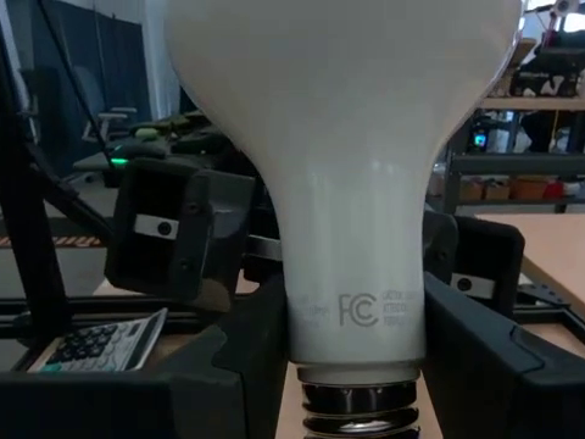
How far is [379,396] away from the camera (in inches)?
3.34

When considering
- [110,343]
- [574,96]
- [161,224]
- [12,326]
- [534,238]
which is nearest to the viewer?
[161,224]

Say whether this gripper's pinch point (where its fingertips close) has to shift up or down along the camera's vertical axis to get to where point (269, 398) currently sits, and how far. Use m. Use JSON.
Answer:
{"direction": "down", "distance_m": 0.018}

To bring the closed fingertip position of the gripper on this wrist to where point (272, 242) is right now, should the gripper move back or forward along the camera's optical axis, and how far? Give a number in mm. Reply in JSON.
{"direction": "forward", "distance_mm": 77}

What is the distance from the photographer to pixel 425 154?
3.55 inches

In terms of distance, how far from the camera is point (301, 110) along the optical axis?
85 mm

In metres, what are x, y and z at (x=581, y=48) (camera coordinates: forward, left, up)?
(1.897, -1.429, 0.847)

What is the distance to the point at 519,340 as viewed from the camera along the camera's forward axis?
68 mm

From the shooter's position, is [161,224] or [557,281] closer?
[161,224]

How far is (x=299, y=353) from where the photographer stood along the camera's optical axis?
9.0 centimetres

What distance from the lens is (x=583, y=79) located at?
1969 millimetres

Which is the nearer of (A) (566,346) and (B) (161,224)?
(B) (161,224)

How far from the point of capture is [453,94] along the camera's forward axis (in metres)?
0.086

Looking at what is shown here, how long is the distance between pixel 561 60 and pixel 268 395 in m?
2.413

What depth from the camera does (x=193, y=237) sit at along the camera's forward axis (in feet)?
0.527

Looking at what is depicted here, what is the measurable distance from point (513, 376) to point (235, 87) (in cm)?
7.5

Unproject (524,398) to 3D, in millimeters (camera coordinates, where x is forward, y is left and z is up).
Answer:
(57, -34, -26)

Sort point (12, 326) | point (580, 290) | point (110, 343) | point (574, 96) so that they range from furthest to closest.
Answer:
point (574, 96)
point (580, 290)
point (12, 326)
point (110, 343)

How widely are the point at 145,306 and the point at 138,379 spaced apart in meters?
0.528

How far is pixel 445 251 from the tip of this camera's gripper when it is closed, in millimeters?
70

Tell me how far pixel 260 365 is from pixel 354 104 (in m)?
0.054

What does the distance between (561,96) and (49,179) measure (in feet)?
7.569

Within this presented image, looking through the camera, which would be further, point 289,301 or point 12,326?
point 12,326

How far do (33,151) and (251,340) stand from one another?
1.586 ft

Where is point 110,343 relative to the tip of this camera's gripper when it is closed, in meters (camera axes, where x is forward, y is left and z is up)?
(0.349, 0.220, -0.119)

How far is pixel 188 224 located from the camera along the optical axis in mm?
162

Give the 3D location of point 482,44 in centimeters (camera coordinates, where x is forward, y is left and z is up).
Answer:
(8.2, -4.0, 3.7)
